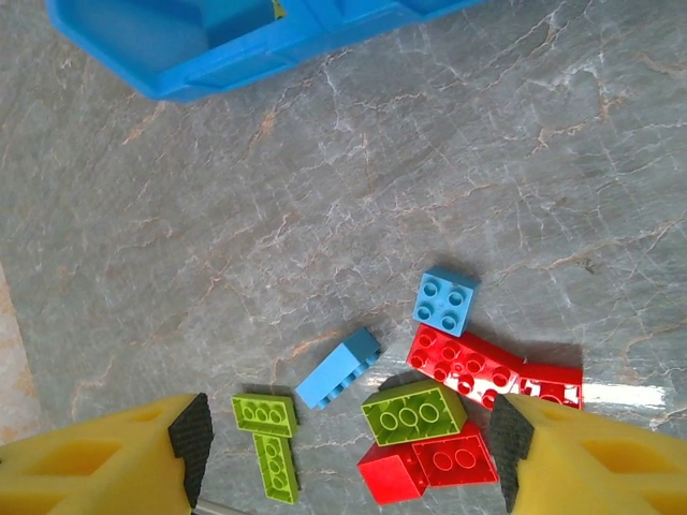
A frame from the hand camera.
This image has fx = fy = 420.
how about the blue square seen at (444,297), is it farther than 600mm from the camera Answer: nope
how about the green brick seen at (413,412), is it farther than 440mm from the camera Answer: nope
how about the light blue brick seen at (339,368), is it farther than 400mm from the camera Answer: nope
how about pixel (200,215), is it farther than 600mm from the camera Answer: nope
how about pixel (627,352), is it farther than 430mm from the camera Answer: nope
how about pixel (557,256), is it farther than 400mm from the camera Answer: nope
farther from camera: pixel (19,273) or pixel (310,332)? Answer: The farther one is pixel (19,273).
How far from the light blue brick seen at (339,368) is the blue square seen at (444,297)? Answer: ~90mm
